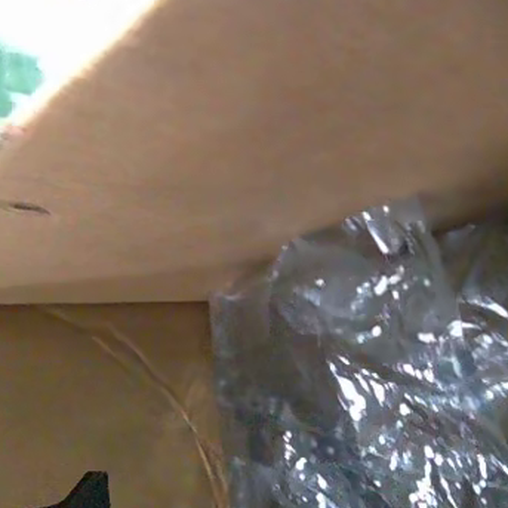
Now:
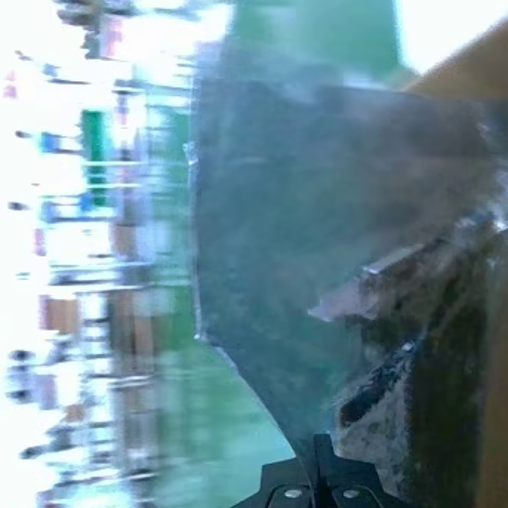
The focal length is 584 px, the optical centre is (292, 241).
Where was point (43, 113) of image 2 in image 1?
out of view
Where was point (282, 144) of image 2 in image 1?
out of view
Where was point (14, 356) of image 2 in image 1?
out of view
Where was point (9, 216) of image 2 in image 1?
out of view
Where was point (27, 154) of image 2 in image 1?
out of view
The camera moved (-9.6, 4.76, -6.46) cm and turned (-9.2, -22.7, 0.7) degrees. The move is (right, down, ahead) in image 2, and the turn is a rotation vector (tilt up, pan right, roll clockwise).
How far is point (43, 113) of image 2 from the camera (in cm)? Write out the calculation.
Same point in image 1: out of view, so can't triangulate
Depth ≈ 609.5 cm
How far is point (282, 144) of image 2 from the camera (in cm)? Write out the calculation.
Same point in image 1: out of view, so can't triangulate
Depth ≈ 19.8 cm
